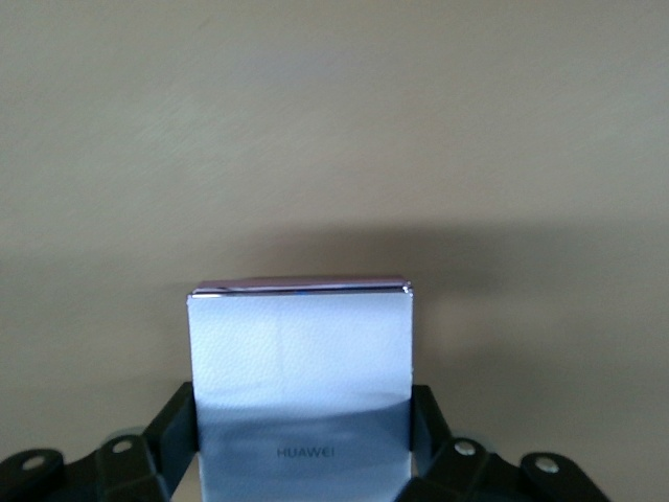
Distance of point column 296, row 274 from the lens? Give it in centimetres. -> 16.7 centimeters.
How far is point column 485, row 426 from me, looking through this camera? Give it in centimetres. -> 17.6 centimeters.
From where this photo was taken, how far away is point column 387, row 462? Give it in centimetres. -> 13.7 centimeters.
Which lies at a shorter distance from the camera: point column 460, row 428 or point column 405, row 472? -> Point column 405, row 472.
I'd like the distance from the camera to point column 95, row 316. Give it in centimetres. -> 16.9 centimeters.
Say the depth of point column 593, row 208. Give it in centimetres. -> 16.4 centimeters.
